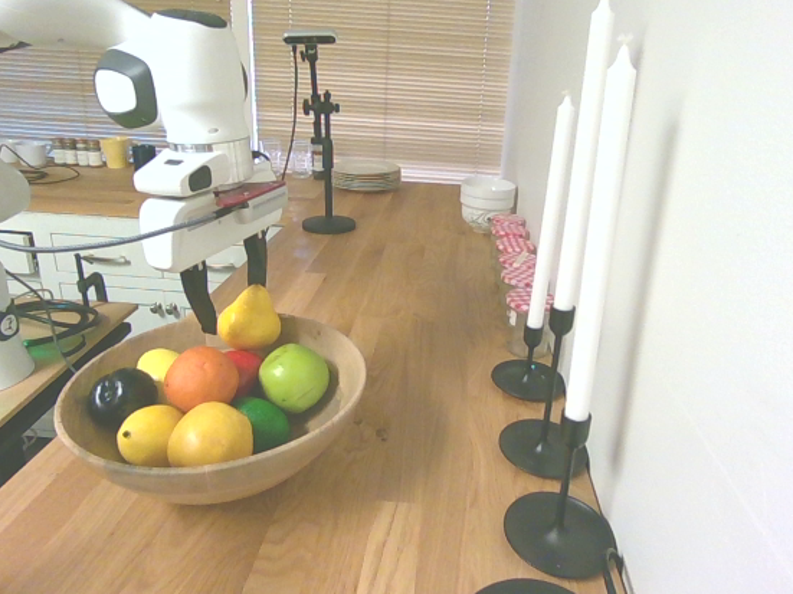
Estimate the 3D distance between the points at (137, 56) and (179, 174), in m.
0.139
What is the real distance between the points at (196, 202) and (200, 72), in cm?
13.0
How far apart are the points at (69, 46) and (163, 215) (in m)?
0.345
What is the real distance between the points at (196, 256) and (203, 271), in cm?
2.7
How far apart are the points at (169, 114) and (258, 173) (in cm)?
12.7
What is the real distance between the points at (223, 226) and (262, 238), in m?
0.082
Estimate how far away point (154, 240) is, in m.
0.571
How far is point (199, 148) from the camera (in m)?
0.588
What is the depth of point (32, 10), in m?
0.676
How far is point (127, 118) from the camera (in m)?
0.607
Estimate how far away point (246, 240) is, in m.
0.708
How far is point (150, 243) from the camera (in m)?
0.575
